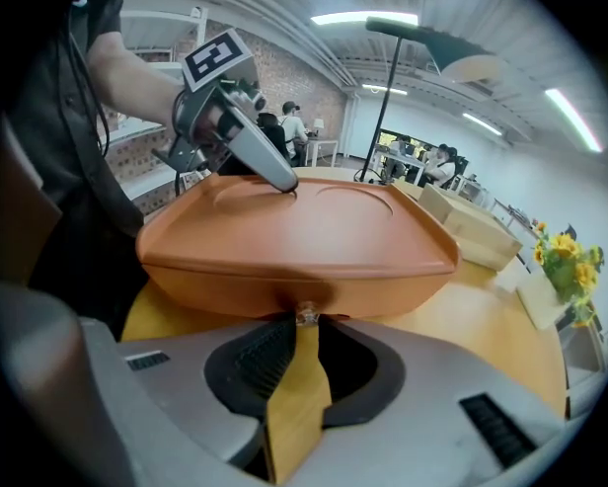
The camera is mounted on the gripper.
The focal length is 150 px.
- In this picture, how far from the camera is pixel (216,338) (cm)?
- 6.3 centimeters
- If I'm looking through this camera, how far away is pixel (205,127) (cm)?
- 11.0 centimeters
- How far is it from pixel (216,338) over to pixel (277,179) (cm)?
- 14.9 centimeters
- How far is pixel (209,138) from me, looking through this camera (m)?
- 0.122 meters
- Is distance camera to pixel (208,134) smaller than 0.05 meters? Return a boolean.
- false
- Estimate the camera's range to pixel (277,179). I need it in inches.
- 6.0 inches
